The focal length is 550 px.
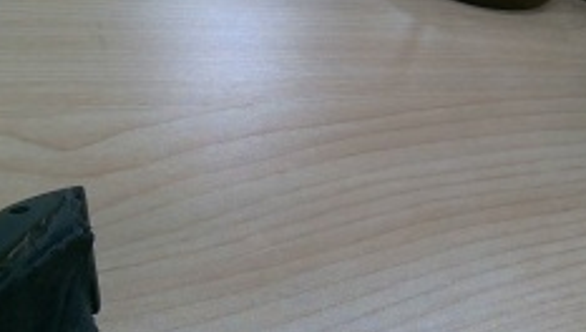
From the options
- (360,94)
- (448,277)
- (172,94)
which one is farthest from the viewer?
(360,94)

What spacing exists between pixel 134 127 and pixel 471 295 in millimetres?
107

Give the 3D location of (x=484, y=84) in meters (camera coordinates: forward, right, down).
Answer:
(0.220, 0.077, -0.033)

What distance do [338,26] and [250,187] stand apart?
0.332 feet

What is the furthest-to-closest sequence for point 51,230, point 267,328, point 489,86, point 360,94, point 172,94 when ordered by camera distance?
1. point 489,86
2. point 360,94
3. point 172,94
4. point 267,328
5. point 51,230

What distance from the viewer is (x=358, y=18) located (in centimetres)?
23.6

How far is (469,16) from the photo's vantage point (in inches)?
10.20

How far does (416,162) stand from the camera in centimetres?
17.7

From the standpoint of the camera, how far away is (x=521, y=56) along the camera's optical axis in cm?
24.2

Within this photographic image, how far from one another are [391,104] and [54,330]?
147 mm

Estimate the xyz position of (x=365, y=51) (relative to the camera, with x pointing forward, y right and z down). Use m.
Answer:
(0.219, 0.029, -0.045)

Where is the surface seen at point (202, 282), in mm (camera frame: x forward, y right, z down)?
(130, -22, 28)

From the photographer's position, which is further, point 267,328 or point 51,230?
point 267,328

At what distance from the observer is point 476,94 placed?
213 mm

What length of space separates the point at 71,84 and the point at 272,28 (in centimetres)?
8.0

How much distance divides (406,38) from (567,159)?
0.081 meters

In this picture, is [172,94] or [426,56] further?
[426,56]

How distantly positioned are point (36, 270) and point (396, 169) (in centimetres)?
12.3

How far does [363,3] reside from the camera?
0.809 ft

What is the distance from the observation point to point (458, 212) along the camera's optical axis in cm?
16.4

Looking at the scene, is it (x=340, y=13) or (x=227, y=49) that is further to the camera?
(x=340, y=13)

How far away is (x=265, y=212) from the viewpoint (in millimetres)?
150

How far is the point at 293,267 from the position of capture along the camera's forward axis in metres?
0.138
